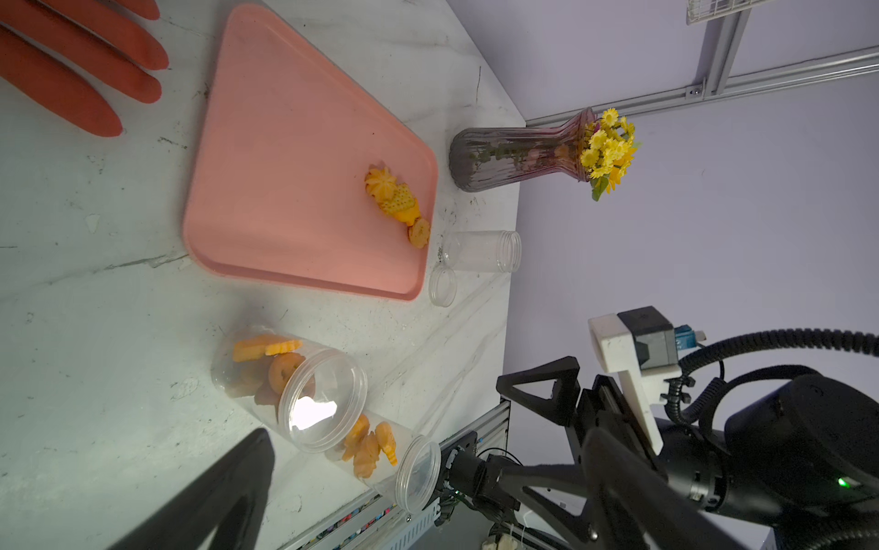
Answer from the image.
- Which side should I shove the jar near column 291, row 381 from, right or left, so it slides out of the frame across the closer side edge?
[1] right [2] left
- [1] right
- If the camera photo were rotated 180 degrees, which side of the jar would the orange glove appear on: right or left?
[1] left [2] right
- [2] right
- If the orange glove slid sideways at a constant speed, which way, left or right, would get it out of the photo later?
[1] right [2] left
- [1] right
